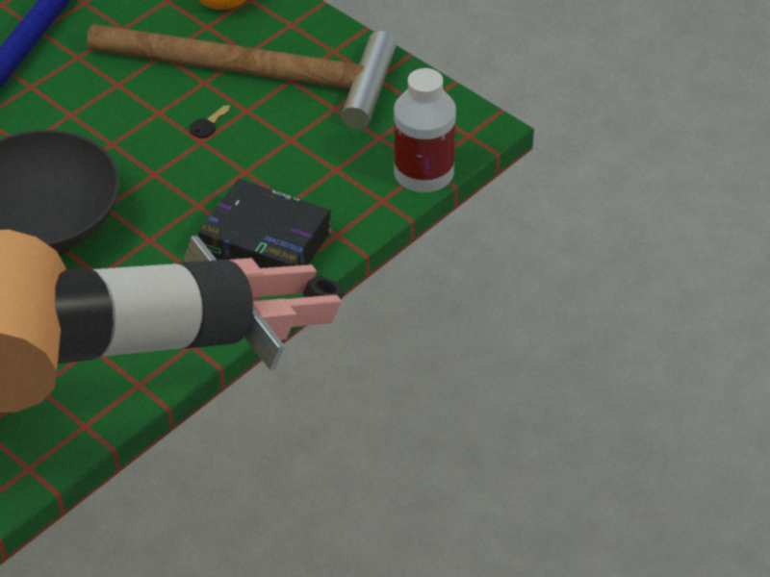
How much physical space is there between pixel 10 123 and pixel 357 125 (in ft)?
1.05

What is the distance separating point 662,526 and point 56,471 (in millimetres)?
1282

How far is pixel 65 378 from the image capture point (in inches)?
60.04

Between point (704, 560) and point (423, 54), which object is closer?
point (704, 560)

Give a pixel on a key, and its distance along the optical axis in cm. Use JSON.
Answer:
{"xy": [207, 124], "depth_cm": 172.3}

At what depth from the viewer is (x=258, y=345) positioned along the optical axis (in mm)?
1358

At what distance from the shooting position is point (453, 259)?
289.7cm

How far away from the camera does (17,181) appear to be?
1.67 m

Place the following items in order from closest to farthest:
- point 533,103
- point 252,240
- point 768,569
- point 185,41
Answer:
point 252,240
point 185,41
point 768,569
point 533,103

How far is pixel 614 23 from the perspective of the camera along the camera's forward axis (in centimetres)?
327.5

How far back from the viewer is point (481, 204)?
9.767 ft

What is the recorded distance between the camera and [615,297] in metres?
2.84

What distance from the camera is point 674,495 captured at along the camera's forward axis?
259.4 cm

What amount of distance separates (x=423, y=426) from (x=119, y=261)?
1.12 m

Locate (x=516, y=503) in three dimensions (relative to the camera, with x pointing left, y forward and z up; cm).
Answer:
(-18.2, 258.6, -29.7)

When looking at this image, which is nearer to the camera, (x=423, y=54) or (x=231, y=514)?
(x=231, y=514)

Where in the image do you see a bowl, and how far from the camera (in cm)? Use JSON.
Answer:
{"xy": [56, 187], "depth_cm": 166.7}

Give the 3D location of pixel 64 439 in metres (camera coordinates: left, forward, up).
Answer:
(0.254, 1.483, -0.119)

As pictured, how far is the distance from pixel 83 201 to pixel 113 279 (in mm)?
374
